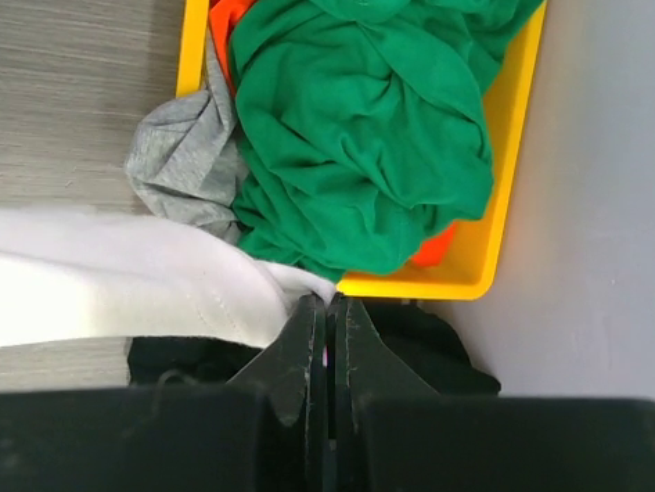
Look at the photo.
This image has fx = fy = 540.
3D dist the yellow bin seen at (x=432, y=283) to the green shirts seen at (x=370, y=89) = 16 cm
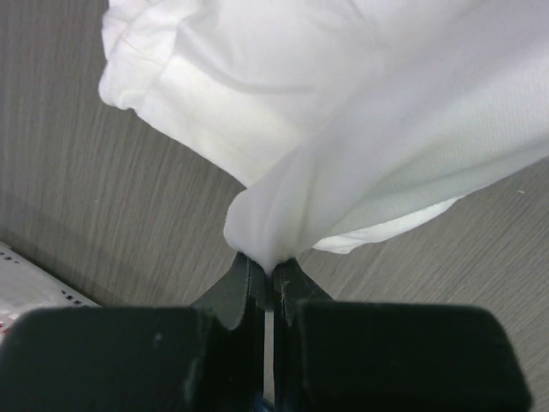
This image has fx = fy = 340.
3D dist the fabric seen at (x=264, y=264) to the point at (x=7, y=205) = 39 cm
